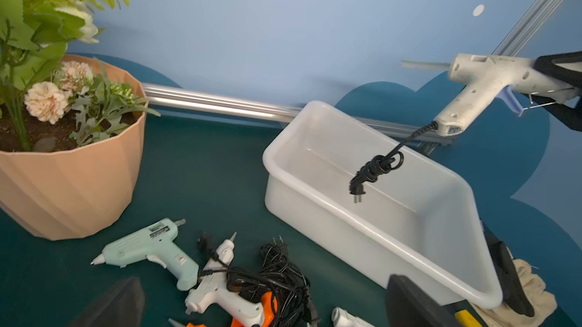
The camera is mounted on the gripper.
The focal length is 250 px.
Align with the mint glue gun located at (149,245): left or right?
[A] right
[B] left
[B] left
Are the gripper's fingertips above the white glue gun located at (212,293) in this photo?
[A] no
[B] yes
[B] yes
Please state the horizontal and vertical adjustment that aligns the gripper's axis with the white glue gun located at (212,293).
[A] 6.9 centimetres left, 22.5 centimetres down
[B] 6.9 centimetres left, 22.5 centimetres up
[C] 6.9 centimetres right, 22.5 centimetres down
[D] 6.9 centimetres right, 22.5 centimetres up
[A] 6.9 centimetres left, 22.5 centimetres down
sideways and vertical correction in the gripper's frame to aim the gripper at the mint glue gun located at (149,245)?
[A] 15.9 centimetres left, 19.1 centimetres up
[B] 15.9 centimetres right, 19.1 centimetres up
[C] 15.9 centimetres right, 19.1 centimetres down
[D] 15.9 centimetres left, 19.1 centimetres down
[D] 15.9 centimetres left, 19.1 centimetres down
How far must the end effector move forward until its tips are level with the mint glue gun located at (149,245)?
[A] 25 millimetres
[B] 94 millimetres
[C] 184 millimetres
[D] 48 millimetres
[C] 184 millimetres
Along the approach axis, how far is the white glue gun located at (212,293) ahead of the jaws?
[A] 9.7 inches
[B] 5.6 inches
[B] 5.6 inches
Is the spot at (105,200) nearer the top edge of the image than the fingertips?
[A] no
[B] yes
[B] yes
